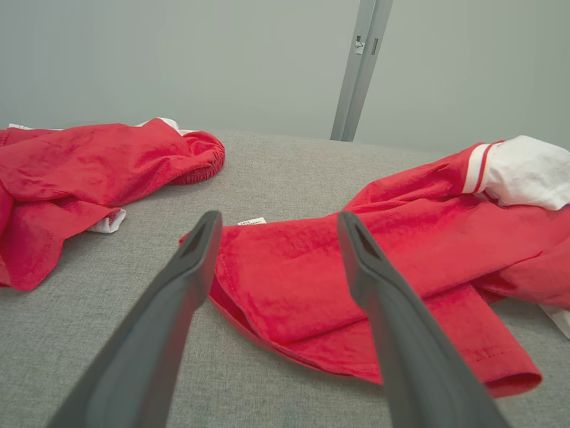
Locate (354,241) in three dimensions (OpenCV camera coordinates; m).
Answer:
(0.021, 0.008, 0.091)

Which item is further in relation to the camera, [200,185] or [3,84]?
[3,84]

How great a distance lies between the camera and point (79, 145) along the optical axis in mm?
271

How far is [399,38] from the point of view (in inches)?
26.43

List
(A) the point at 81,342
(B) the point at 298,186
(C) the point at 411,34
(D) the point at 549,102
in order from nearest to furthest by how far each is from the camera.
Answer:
(A) the point at 81,342 → (B) the point at 298,186 → (C) the point at 411,34 → (D) the point at 549,102

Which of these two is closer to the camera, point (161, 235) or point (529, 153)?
point (161, 235)

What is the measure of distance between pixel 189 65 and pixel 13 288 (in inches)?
25.22

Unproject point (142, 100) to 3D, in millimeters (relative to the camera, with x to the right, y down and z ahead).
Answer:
(-371, -296, 724)

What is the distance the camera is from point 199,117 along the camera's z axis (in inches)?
29.81

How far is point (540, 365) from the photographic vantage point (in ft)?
0.674

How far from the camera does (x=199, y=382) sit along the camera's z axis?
0.170 m

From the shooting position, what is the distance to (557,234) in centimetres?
24.7

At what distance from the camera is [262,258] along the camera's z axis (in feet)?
0.723

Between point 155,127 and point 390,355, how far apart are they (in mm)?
338

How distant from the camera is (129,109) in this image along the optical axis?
734mm

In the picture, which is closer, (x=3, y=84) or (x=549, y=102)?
(x=3, y=84)

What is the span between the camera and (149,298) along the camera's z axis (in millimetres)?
70

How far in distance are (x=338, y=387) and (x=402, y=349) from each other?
138 mm

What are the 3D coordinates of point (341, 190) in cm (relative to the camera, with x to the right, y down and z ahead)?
(6.4, -2.7, 33.5)

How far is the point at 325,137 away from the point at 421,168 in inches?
20.50

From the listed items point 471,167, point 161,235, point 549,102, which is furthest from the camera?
point 549,102

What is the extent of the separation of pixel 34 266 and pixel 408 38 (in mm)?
806

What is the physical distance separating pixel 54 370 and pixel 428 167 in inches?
13.51
